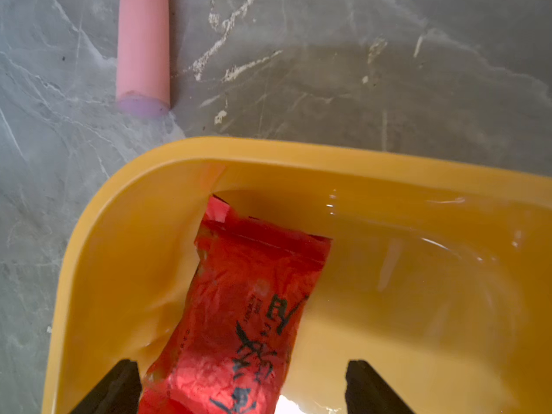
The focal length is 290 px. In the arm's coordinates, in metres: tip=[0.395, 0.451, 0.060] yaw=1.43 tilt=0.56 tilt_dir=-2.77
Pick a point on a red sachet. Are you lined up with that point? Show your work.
Red sachet: at (215, 378)
Spot straight below the gripper: (251, 349)
Error right in the image ≈ -0.015 m
Error up in the image ≈ -0.011 m
Image right, in the arm's axes = (cos(yaw), sin(yaw)) = (cos(1.43), sin(1.43)) = (0.140, 0.990)
Image up, in the arm's axes = (-sin(yaw), cos(yaw)) = (-0.990, 0.140)
Move = error right · image right + error up · image up = -0.015 · (0.140, 0.990) + (-0.011) · (-0.990, 0.140) = (0.009, -0.016) m
New position = tip + move = (0.395, 0.451) + (0.009, -0.016) = (0.404, 0.435) m
Distance to move = √(0.009² + (-0.016)²) = 0.018 m
Lined up (within 0.02 m)? 0.018 < 0.02, so yes
